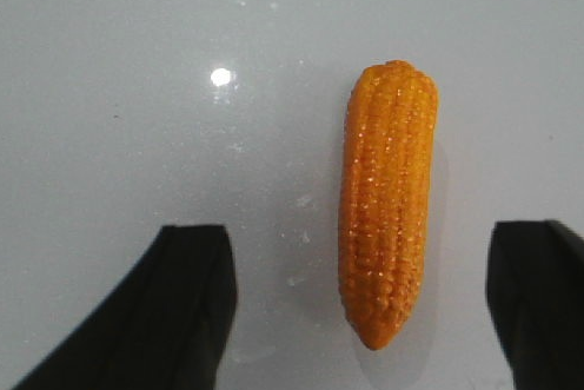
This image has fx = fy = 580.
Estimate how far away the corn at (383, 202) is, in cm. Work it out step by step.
Real size ≈ 13.5 cm
Opposite edges: (371, 348), (395, 61)
Size in pixels = √((395 − 371)² + (348 − 61)²) = 288 px
Depth = focal length × real size ÷ size in pixels = 580 × 13.5 ÷ 288 = 27.2 cm
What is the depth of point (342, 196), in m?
0.273
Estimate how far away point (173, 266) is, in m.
0.092
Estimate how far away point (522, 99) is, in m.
0.334
